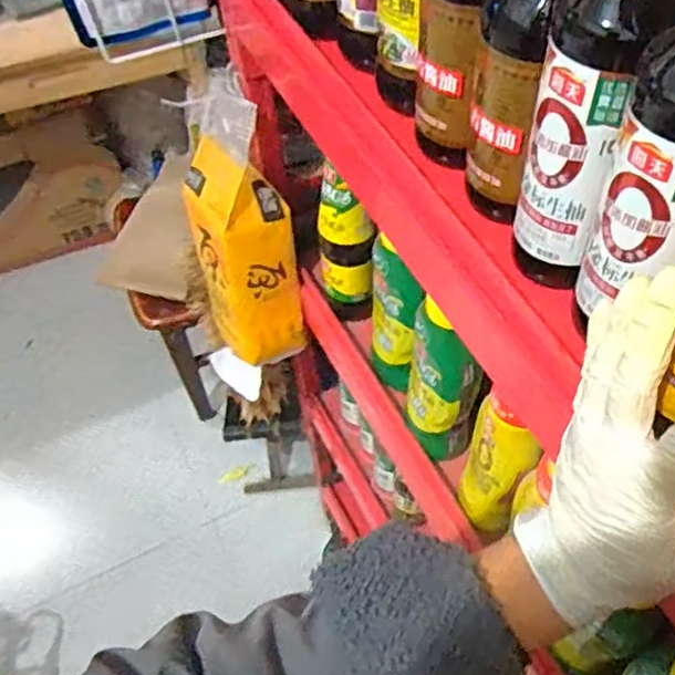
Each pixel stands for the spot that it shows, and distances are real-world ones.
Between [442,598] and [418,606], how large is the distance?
0.042ft

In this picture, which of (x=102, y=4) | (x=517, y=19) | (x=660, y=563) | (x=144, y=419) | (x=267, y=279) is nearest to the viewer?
(x=660, y=563)

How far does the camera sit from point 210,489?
1.843 metres

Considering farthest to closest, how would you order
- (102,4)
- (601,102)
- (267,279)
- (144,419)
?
1. (144,419)
2. (267,279)
3. (102,4)
4. (601,102)

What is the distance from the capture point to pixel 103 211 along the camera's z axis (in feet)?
7.366

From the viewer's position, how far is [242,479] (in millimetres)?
1815

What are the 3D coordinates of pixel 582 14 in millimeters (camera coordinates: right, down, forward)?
(119, -156, 333)

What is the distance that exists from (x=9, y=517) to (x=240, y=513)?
0.590m

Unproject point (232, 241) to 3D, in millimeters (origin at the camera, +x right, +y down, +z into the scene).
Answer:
(-120, -111, 860)

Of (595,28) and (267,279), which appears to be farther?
(267,279)

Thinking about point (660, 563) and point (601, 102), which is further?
point (601, 102)

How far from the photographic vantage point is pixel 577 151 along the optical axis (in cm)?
36.3

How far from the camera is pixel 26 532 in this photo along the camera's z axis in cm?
186.6

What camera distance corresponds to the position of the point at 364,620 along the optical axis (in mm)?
351

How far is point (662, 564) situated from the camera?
1.005ft

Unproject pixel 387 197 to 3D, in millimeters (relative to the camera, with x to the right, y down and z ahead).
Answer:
(40, -104, 529)

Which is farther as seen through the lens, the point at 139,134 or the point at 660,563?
the point at 139,134

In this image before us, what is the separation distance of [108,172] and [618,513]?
2106mm

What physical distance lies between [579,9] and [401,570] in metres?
0.297

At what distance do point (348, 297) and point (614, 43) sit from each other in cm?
56.2

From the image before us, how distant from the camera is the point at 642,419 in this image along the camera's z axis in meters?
0.299

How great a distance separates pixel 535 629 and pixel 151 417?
1.758 meters

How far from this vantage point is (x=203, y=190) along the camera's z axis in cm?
87.2
